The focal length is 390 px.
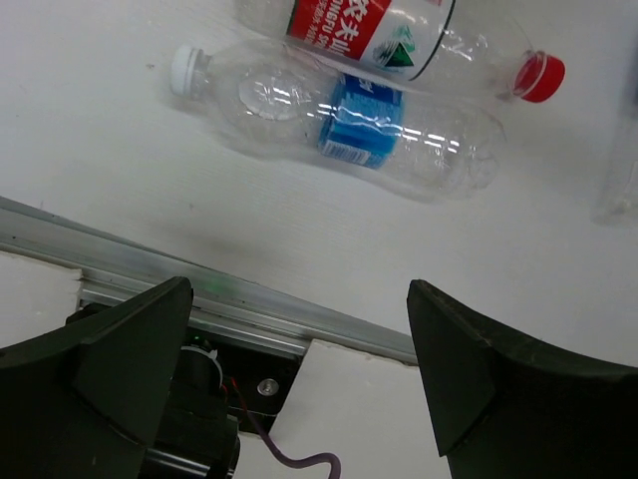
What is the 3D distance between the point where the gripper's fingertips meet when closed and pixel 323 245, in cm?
19.4

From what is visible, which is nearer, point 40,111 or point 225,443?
point 225,443

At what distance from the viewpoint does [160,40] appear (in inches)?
10.76

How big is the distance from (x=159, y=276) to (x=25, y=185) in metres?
0.123

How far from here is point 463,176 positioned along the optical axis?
1.096 feet

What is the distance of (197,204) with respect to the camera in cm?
31.7

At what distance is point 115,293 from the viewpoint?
1.119 ft

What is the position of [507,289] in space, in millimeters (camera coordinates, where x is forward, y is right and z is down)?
(379, 191, 45)

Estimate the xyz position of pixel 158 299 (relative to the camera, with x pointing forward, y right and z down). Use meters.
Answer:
(0.122, -0.048, 0.018)

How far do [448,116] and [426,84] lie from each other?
32mm

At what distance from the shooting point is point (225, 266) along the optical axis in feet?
1.111

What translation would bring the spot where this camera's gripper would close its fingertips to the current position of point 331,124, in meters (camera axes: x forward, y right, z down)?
(0.103, 0.018, -0.093)

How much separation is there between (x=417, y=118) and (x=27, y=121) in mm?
294

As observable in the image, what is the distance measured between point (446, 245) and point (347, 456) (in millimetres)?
258

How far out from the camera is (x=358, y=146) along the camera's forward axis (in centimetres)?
26.1

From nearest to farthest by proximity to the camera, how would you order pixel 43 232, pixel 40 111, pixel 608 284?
pixel 40 111, pixel 43 232, pixel 608 284

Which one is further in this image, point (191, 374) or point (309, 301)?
point (309, 301)

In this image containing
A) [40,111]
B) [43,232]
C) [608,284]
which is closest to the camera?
[40,111]

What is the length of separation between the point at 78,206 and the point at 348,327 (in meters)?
0.256

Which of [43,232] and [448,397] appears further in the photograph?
[43,232]

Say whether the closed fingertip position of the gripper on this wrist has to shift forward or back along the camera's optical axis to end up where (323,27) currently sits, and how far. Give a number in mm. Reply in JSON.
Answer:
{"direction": "forward", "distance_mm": 81}

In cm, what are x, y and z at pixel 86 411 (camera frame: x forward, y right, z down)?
(8.4, -4.9, 3.6)

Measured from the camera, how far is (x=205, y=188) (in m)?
0.313

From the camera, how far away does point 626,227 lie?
0.369 metres

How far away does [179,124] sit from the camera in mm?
294

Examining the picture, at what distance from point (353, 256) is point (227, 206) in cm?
11.8

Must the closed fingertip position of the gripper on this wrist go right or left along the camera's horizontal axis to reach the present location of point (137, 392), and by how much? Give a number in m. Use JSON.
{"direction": "left", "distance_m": 0.043}
